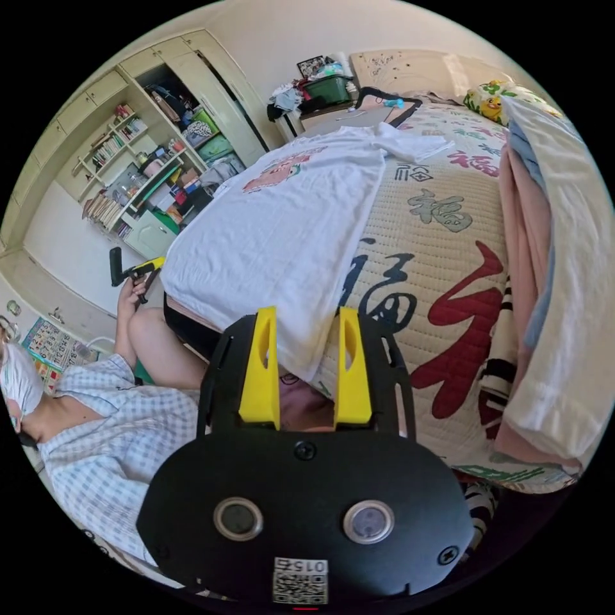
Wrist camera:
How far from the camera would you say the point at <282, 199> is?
The camera is 28.1 cm from the point at <282, 199>.
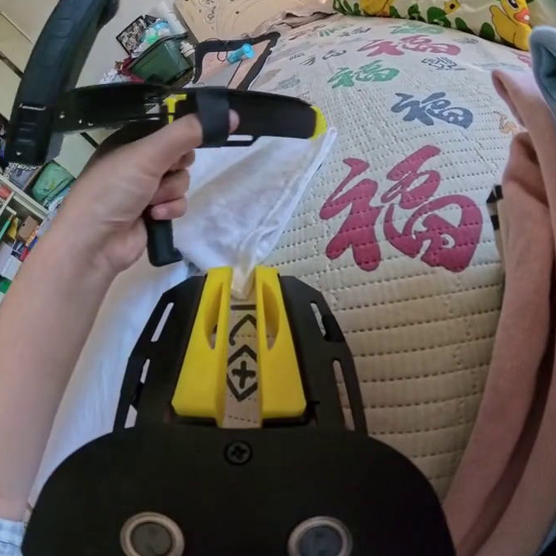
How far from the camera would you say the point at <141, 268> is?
The camera is 21.7 cm from the point at <141, 268>.
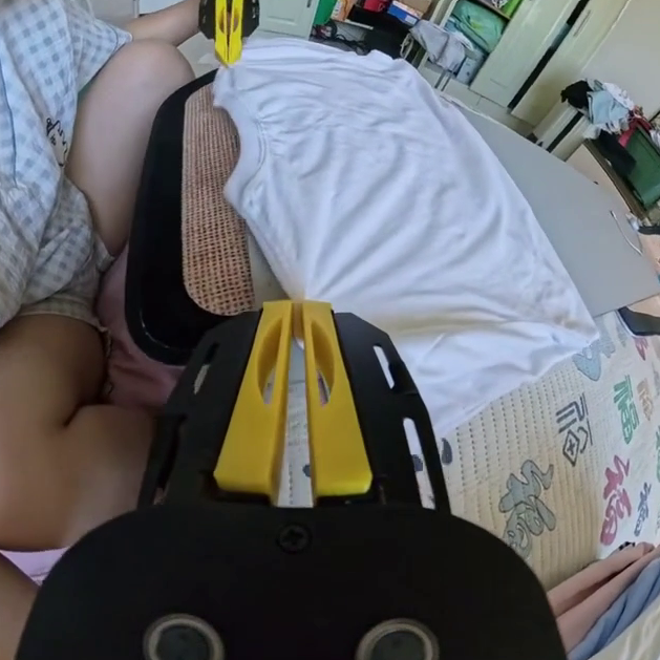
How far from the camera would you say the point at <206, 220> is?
The camera is 20.3 cm from the point at <206, 220>.
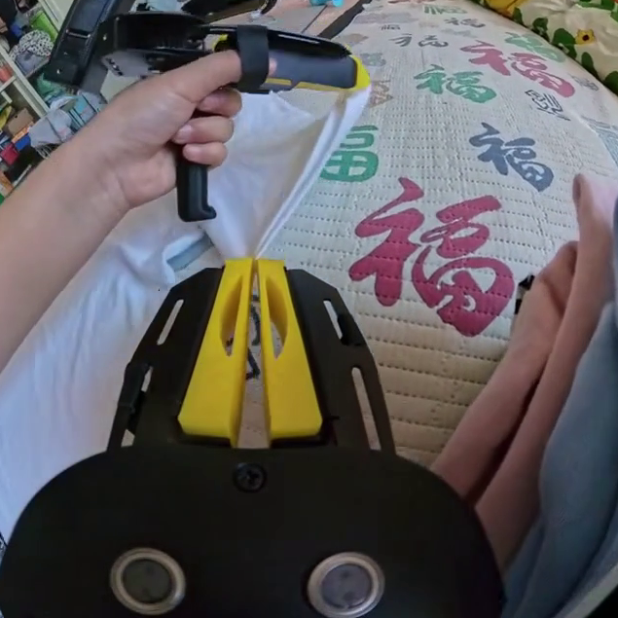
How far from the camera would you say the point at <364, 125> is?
The camera is 23.2 cm from the point at <364, 125>.
